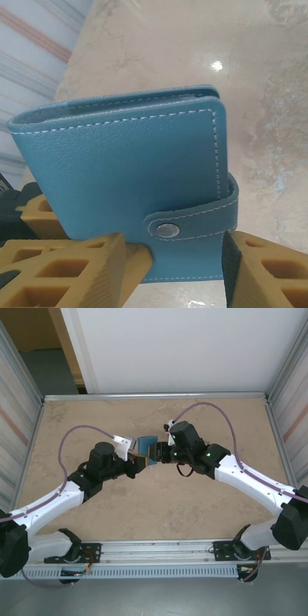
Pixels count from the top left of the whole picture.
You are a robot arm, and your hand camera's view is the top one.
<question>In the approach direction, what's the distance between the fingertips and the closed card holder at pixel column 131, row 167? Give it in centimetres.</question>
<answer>It's 1.0 cm.</answer>
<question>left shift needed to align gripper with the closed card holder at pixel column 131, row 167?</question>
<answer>yes</answer>
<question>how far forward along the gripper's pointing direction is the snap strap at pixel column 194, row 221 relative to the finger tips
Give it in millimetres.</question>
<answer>14 mm or so.</answer>
